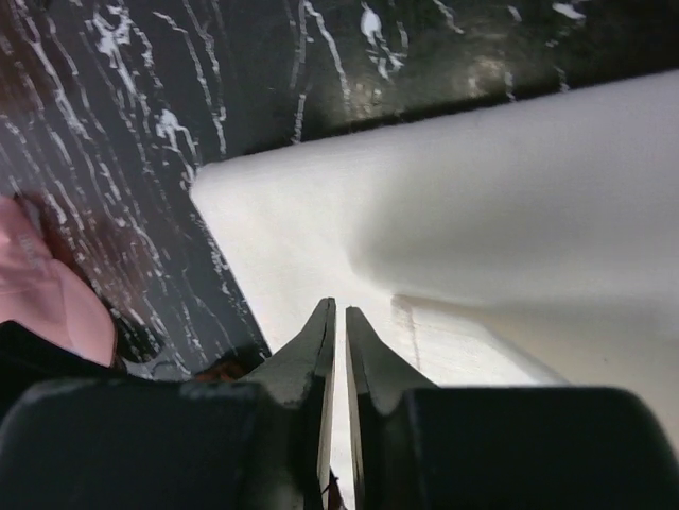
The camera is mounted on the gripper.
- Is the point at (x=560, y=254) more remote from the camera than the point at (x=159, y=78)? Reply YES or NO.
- NO
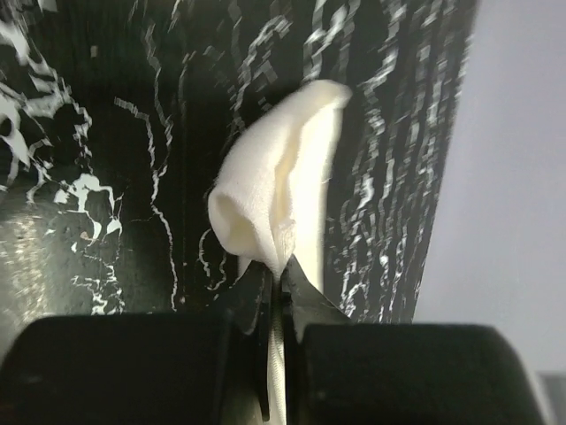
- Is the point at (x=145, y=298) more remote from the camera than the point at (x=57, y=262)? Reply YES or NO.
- YES
